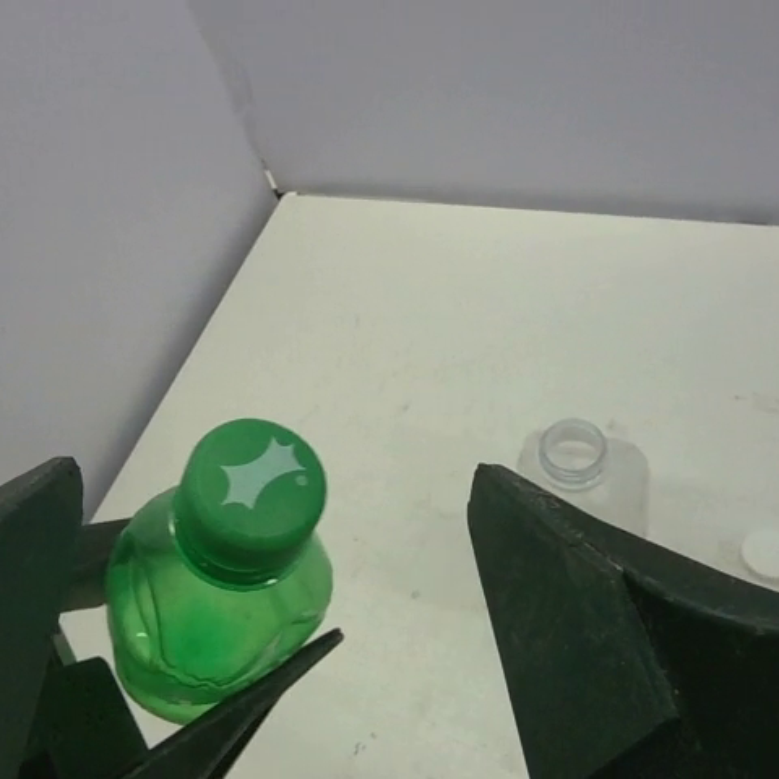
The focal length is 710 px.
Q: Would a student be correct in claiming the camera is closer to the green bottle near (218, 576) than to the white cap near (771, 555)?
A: yes
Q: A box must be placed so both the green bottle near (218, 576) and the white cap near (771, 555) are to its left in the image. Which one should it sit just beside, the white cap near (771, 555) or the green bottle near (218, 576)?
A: the white cap
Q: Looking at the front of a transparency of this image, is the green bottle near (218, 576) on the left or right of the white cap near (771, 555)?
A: left
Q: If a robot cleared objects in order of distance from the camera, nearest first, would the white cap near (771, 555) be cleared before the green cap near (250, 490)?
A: no
